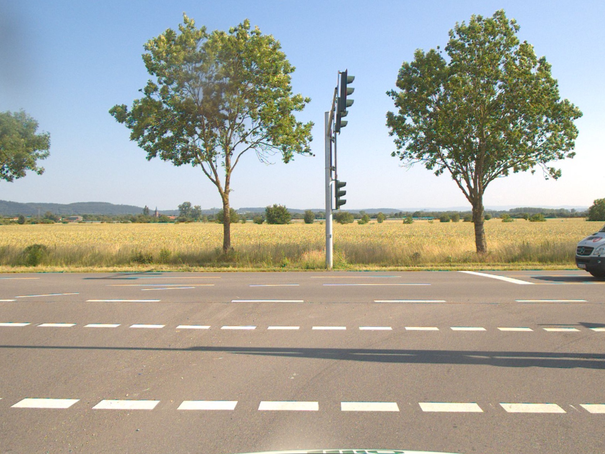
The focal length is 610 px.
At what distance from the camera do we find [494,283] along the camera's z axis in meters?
16.9

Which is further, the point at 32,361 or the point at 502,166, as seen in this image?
the point at 502,166

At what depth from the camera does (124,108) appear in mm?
31096

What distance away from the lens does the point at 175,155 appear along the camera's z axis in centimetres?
3572

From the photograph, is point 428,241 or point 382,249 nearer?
point 382,249

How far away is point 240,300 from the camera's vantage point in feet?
42.3

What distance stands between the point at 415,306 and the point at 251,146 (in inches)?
921

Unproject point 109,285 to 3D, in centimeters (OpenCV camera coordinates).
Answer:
(-528, 154, 1694)

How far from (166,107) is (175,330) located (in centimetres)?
2637

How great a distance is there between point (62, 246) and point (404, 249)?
21.7 m

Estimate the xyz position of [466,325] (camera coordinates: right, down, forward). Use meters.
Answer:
(2.54, 1.45, 9.39)

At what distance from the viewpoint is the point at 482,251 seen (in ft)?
110

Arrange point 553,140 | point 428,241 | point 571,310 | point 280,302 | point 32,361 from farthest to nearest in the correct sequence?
point 428,241, point 553,140, point 280,302, point 571,310, point 32,361

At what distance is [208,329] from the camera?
29.8ft

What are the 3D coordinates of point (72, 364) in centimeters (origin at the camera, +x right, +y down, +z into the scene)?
(-255, 145, 687)

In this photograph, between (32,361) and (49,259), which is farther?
(49,259)

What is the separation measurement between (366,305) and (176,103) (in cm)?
2251

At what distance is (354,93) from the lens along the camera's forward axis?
18982 millimetres

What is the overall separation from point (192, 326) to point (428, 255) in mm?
28175

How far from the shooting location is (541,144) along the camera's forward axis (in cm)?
3313

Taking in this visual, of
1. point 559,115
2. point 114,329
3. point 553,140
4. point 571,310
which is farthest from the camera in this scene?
point 559,115

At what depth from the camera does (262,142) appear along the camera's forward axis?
3414 cm

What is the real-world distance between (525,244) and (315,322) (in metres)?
31.0
